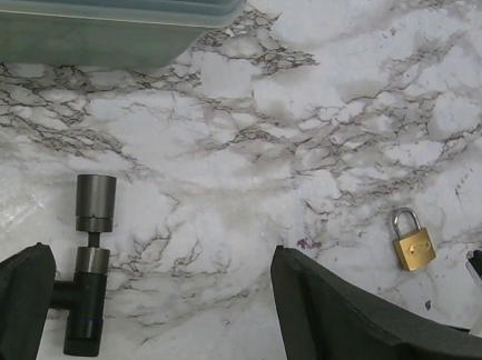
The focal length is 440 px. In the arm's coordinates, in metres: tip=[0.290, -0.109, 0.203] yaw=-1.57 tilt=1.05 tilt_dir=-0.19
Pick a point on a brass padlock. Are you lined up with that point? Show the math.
Brass padlock: at (414, 247)
Spot straight below the gripper: (96, 261)
Error right in the image ~ 0.299 m
Error up in the image ~ 0.015 m
Image right, in the arm's axes = (cos(yaw), sin(yaw)) = (cos(-1.57), sin(-1.57)) = (0.001, -1.000)
Image up, in the arm's axes = (-sin(yaw), cos(yaw)) = (1.000, 0.001)
Move = error right * image right + error up * image up = 0.299 * (0.001, -1.000) + 0.015 * (1.000, 0.001) = (0.015, -0.299) m
Goal = tip + move = (0.290, -0.109) + (0.015, -0.299) = (0.305, -0.408) m
Length of the move = sqrt(0.015**2 + (-0.299)**2) = 0.299 m
Lined up (within 0.02 m)? 0.299 >= 0.02, so no
